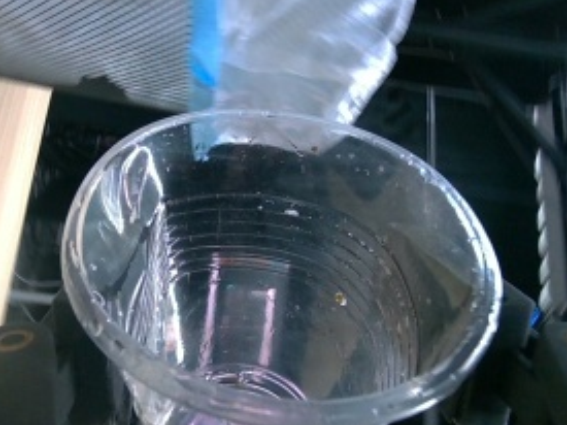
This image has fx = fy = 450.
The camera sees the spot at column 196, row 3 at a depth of 6.7 inches.
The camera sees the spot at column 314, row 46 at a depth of 7.6 inches.
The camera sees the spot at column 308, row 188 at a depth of 4.7 inches.
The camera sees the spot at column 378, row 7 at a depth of 7.3 inches.
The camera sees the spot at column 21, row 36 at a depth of 8.6 inches.
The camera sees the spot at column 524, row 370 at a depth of 3.0 inches.
